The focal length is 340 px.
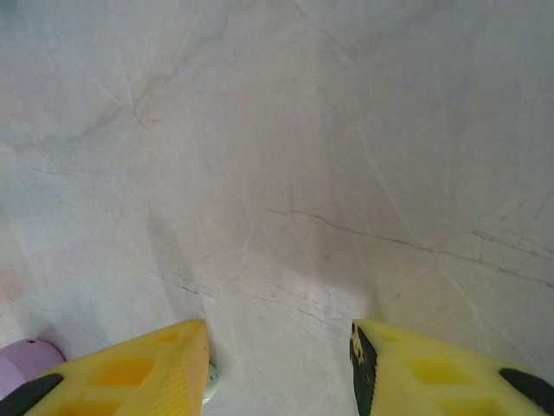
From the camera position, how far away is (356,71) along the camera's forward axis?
8.3 centimetres

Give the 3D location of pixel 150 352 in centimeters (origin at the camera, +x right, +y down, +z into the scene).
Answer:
(-2.6, 3.0, 7.1)

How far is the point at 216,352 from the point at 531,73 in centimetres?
13.2

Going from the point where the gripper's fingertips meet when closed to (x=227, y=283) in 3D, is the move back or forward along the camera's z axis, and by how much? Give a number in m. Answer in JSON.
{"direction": "forward", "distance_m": 0.031}

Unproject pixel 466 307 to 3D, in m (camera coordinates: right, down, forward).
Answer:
(0.047, 0.024, 0.082)

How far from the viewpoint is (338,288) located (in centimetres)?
10.0

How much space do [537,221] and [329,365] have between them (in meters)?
0.07

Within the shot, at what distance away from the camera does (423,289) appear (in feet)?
0.28

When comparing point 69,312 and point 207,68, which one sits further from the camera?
point 69,312

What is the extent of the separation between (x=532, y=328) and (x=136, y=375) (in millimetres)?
88

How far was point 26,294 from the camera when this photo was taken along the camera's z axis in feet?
0.75

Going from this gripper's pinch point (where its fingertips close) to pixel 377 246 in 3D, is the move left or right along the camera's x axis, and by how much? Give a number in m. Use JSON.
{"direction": "right", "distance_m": 0.027}

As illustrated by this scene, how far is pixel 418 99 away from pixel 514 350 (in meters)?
0.06

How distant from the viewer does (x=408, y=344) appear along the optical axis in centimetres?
7.3

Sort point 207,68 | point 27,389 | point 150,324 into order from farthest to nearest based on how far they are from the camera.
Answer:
point 150,324 > point 207,68 > point 27,389

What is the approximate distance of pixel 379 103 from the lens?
0.08m

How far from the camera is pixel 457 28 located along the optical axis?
7.1cm

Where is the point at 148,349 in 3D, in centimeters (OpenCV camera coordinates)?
(-2.7, 3.0, 7.2)

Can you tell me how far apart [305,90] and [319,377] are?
90 mm

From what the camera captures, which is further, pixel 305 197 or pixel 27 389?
pixel 305 197

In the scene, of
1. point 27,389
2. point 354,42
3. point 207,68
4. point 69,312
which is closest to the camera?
point 27,389

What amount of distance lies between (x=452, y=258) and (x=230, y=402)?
0.353 ft

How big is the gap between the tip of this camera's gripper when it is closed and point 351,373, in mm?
30

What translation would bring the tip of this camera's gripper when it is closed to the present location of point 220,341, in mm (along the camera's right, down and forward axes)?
(-22, 17, 41)

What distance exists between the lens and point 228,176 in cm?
11.2

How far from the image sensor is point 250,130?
0.340ft

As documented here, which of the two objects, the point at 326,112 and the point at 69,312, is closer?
the point at 326,112
